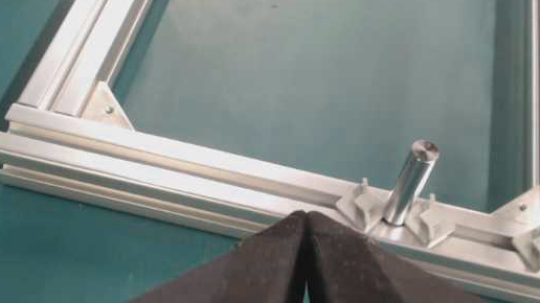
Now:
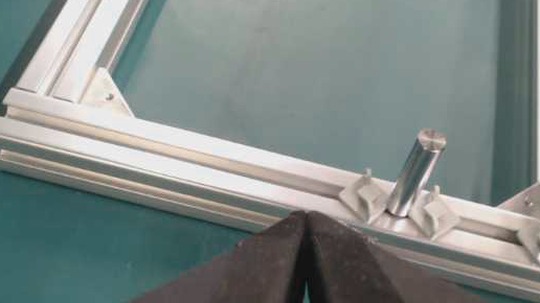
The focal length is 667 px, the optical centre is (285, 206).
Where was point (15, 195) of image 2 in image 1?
[18, 209]
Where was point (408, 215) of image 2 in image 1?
[404, 224]
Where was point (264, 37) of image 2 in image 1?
[261, 47]
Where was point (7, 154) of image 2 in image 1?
[10, 168]
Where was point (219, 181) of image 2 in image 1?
[218, 192]
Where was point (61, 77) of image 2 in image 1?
[61, 92]
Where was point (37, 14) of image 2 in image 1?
[37, 28]
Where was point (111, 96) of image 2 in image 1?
[111, 110]
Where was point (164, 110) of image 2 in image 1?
[164, 121]
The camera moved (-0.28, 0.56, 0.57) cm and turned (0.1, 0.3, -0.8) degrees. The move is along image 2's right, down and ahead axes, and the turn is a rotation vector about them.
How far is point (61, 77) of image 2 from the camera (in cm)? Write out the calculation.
In image 1: (61, 92)
Lens distortion: small
Without the rotation = (61, 92) rotated by (-0.1, -0.3, 0.8) degrees = (59, 90)
Parallax in y = 90 - 77 = 13 px
Pixels from centre = 90 - 206 = -116 px
Depth = (focal length · move down - pixels from centre · move ahead) / parallax = (667 · 0.56 - (-116) · 0.57) / 13 = (373.52 - (-66.12)) / 13 = 439.64 / 13 = 33.8 cm
